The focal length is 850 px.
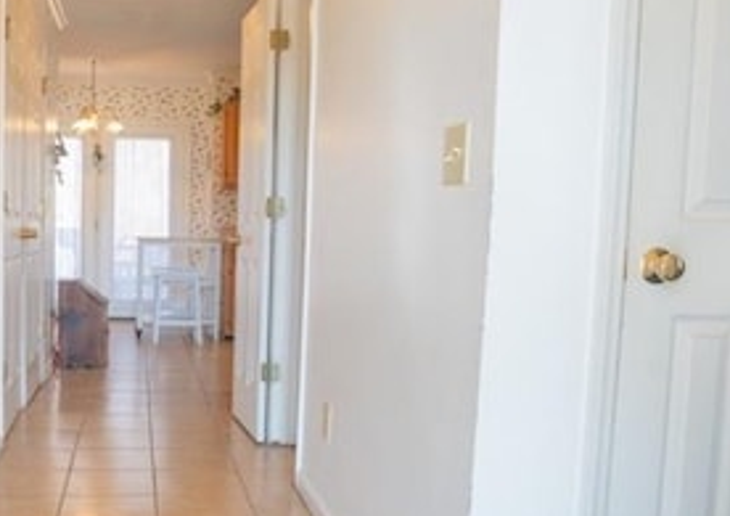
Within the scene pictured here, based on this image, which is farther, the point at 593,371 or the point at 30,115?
the point at 30,115

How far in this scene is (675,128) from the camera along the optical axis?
5.48 ft

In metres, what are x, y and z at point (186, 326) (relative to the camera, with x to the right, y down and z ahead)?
(-1.64, 0.63, 7.59)

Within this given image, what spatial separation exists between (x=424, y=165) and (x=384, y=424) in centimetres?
66

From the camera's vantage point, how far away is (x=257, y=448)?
3.57m

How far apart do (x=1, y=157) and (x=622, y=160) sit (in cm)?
238

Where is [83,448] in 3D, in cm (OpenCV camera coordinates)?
(-117, 79, 335)

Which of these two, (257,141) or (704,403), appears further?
(257,141)

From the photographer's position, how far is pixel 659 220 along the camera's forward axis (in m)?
1.67

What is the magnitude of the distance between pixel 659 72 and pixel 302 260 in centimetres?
198

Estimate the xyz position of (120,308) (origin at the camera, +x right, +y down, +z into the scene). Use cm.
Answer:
(-241, 50, 809)

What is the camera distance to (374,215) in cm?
231

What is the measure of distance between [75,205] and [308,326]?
18.1 ft

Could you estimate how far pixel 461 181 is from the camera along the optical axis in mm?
1714

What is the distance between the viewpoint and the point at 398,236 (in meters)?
2.11

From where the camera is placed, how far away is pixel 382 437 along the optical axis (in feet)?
7.08

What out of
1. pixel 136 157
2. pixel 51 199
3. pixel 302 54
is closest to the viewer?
pixel 302 54

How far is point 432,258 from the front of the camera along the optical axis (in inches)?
73.6

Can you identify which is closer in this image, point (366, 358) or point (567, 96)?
point (567, 96)

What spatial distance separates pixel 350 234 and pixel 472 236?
92cm

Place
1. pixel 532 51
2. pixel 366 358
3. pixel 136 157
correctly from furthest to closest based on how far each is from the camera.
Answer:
pixel 136 157 > pixel 366 358 > pixel 532 51

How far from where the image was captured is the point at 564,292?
1623 mm

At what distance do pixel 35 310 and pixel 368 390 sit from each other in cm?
278
